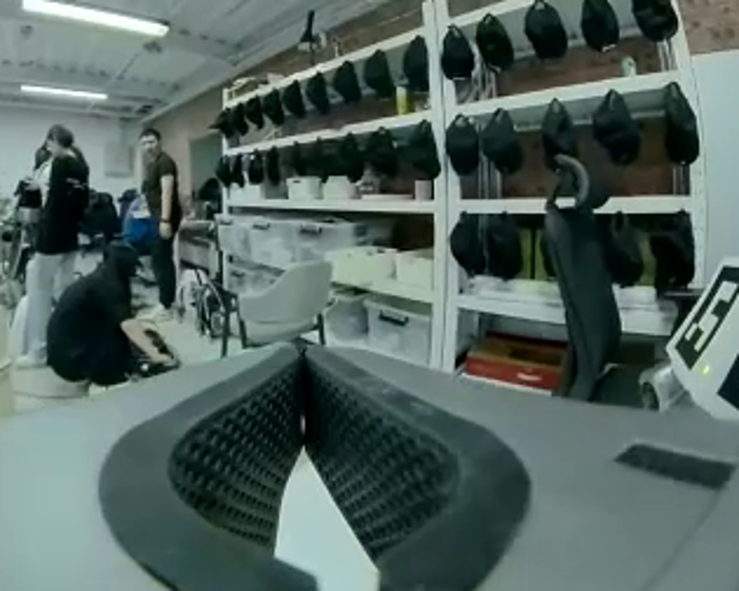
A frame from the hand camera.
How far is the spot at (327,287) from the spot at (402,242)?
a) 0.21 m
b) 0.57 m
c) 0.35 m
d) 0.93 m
d)
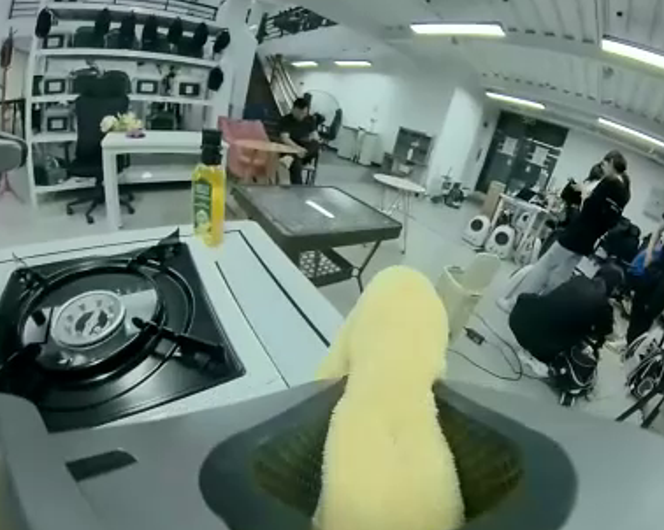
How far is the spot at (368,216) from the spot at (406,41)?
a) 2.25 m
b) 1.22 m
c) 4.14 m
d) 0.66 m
c)
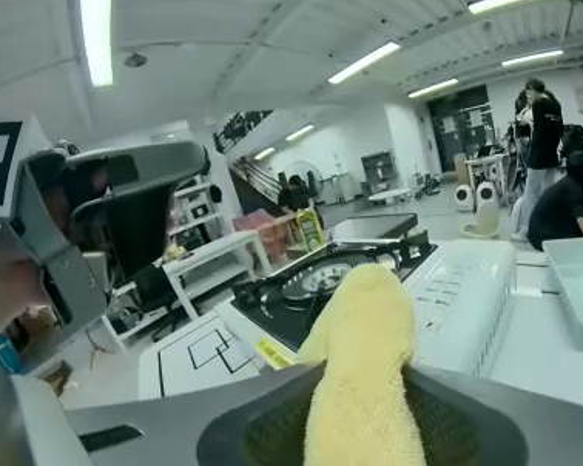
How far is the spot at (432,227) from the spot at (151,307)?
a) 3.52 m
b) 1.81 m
a)
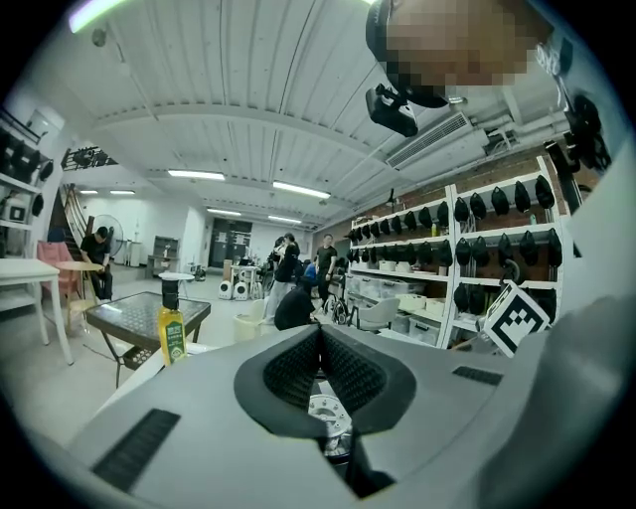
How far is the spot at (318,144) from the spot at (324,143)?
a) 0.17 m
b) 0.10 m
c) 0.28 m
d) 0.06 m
b)
